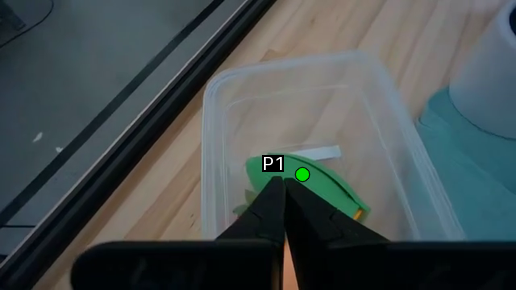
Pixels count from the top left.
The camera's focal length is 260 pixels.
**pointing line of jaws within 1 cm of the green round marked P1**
Nope

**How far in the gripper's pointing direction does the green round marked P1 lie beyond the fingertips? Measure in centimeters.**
About 5.9 cm

